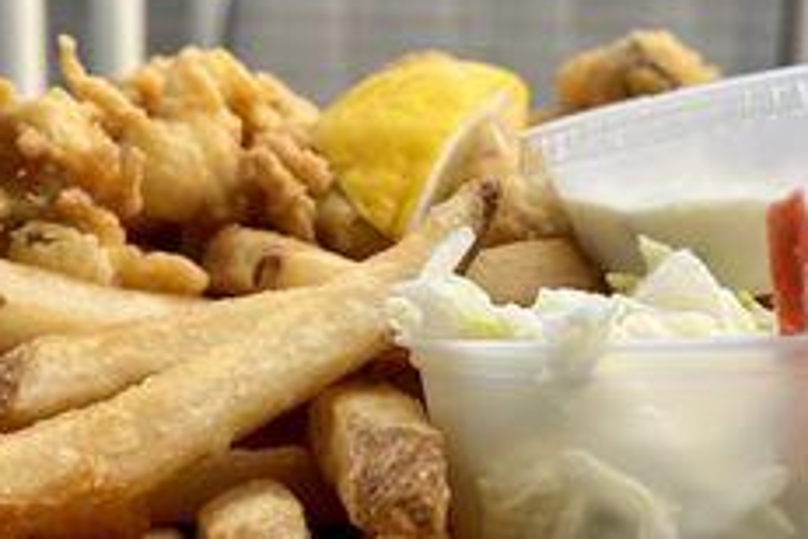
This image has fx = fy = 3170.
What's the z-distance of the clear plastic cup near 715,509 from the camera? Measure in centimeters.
42.1
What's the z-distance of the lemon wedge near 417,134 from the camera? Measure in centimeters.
52.7
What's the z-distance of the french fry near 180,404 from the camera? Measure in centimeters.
43.2
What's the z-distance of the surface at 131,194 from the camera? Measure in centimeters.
51.0
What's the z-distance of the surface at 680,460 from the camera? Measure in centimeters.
42.0
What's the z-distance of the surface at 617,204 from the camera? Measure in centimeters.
49.6
